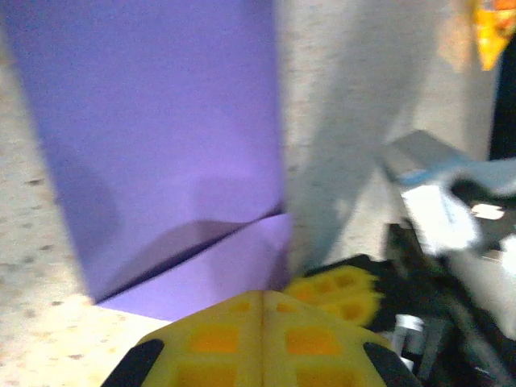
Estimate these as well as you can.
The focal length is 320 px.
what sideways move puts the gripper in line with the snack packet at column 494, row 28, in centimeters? Just about 25.9 centimeters right.
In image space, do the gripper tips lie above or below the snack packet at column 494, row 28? The gripper tips appear below the snack packet at column 494, row 28 in the 2D image.
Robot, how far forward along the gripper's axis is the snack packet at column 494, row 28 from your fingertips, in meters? The snack packet at column 494, row 28: 0.333 meters.
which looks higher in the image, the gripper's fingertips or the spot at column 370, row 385 In the image, the gripper's fingertips appear higher than the spot at column 370, row 385.
